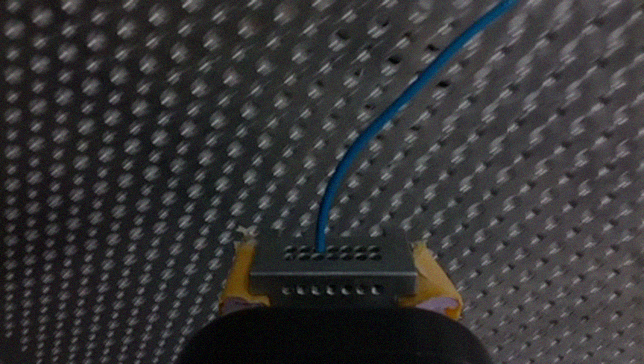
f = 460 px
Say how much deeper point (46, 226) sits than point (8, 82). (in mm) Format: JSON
{"value_mm": 64}
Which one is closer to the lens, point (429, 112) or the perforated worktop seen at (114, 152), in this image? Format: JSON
{"value": "point (429, 112)"}
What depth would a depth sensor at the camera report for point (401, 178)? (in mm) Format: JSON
{"value_mm": 264}
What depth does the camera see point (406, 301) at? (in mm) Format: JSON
{"value_mm": 112}
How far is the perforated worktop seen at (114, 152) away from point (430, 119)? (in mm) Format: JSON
{"value_mm": 188}
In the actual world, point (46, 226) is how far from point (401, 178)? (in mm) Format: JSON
{"value_mm": 250}
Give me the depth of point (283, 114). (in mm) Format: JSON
{"value_mm": 250}
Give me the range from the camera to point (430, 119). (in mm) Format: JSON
{"value_mm": 240}
